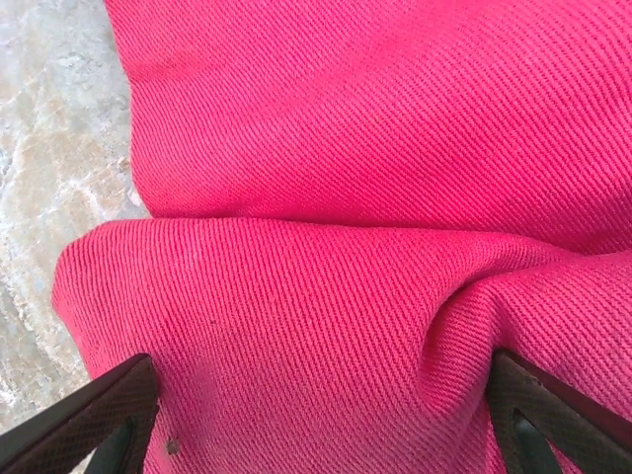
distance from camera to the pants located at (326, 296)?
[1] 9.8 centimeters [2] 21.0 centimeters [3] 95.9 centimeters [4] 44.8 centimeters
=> [1]
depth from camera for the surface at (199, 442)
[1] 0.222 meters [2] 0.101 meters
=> [2]
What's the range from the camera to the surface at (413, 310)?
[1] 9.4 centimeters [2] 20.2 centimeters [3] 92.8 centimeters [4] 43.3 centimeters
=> [1]
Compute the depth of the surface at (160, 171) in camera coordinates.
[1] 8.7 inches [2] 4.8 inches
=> [2]
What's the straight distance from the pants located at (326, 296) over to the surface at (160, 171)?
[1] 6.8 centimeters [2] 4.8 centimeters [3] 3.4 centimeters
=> [1]
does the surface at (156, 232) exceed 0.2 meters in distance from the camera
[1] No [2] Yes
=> [1]
